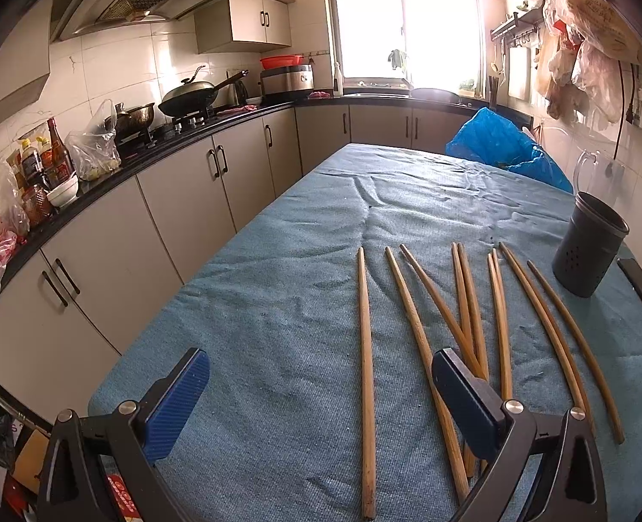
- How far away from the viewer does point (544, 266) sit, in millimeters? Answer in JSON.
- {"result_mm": 235}
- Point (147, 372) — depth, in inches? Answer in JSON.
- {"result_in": 6.6}
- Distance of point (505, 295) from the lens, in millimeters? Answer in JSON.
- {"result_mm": 210}
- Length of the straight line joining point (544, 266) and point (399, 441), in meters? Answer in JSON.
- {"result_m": 0.273}
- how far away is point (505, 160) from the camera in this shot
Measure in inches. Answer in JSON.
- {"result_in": 26.9}
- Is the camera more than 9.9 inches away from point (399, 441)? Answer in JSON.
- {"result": false}
